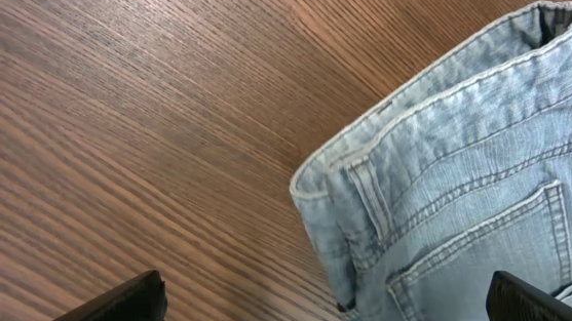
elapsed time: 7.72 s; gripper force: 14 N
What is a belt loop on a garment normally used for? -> Holding a belt in place
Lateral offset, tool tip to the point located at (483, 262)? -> 4.2 in to the right
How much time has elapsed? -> The elapsed time is 7.72 s.
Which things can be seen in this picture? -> A piece of light-blue denim clothing, a wood-grain surface and two dark gripper tips are in view.
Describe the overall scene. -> A faded denim garment with visible stitching lies on a brown surface with a diagonal wood grain. It fills much of the right side of the view, and dark gripper tips poke in at the bottom left and bottom right corners.
